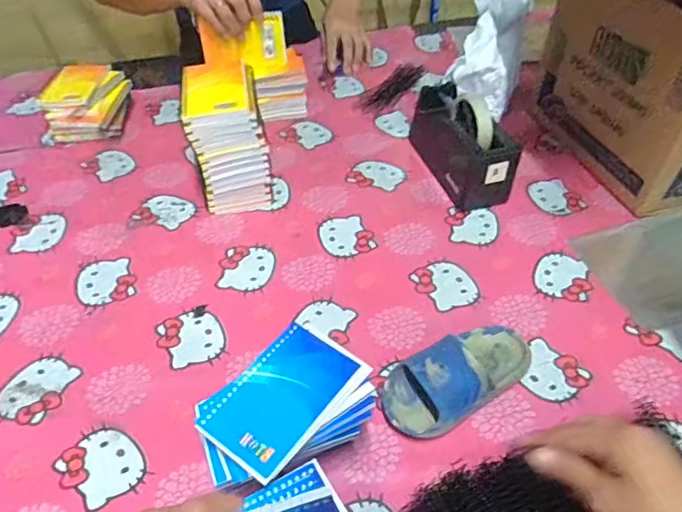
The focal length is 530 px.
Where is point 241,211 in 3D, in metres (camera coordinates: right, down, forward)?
(-0.144, -0.060, 0.781)

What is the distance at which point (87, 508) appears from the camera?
1.540 feet

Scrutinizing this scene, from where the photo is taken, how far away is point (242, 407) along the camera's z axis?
1.445 feet

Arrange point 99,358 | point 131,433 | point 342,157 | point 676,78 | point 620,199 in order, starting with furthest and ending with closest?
point 342,157
point 620,199
point 676,78
point 99,358
point 131,433

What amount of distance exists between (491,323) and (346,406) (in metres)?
0.249

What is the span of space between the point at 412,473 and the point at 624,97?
581 mm

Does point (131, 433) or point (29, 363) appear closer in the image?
point (131, 433)

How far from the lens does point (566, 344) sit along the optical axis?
0.598 m

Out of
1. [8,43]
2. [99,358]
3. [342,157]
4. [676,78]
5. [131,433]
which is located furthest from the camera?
[8,43]

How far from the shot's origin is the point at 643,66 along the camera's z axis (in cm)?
70.3

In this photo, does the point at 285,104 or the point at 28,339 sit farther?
the point at 285,104

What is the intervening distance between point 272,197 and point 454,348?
0.381 m

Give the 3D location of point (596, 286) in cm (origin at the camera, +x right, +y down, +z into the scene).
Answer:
(32.3, 4.1, 66.2)

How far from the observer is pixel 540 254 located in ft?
2.326

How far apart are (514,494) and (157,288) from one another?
18.86 inches

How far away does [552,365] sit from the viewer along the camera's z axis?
1.896 feet

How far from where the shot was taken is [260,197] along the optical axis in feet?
2.528

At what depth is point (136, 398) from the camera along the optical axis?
55.6cm

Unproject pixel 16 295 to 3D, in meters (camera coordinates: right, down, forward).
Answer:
(-0.407, 0.053, 0.661)

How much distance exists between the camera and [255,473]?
0.401 metres

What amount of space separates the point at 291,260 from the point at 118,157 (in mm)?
373

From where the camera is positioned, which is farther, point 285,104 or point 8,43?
point 8,43

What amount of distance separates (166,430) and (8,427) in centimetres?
16.7
